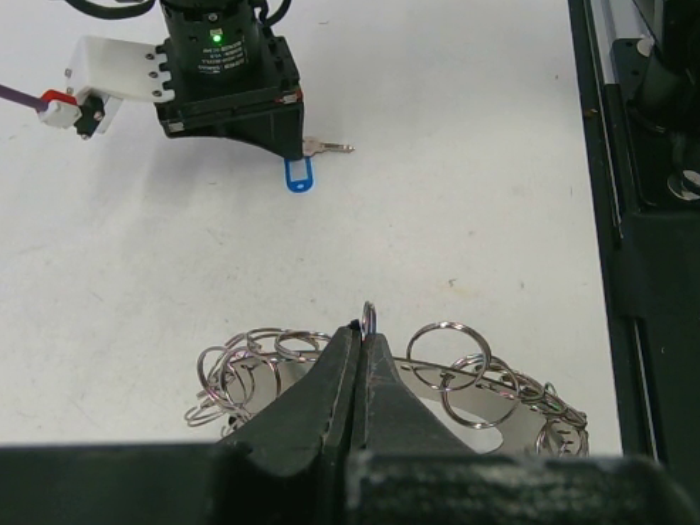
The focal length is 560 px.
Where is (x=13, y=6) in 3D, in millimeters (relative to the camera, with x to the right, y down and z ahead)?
(-396, -301, 682)

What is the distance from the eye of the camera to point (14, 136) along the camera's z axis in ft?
1.808

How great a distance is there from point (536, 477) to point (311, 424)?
56 mm

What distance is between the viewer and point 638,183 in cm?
42.2

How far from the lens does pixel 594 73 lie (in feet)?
1.666

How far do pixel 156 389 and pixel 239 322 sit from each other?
0.071 m

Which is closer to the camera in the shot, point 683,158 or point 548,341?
point 548,341

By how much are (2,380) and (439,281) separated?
0.322 metres

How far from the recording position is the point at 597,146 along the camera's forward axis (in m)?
0.459

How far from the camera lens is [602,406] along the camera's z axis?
0.342 metres

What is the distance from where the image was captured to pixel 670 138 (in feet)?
1.439

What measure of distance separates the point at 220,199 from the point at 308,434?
41.6 cm

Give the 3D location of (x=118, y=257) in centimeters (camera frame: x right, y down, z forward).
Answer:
(-18.4, -0.4, 45.5)

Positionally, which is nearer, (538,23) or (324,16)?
(538,23)

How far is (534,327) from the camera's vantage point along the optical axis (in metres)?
0.376

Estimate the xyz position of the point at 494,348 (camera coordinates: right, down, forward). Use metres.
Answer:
(0.098, 0.058, 0.372)

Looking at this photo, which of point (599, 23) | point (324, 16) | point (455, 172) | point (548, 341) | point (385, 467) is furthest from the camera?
point (324, 16)

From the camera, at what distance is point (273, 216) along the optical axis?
45.8 centimetres

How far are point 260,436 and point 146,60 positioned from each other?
1.206ft

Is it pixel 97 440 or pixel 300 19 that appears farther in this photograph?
pixel 300 19

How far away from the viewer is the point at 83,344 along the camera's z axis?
1.362 ft

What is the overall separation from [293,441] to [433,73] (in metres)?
0.504

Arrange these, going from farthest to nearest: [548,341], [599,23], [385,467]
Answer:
[599,23] > [548,341] > [385,467]
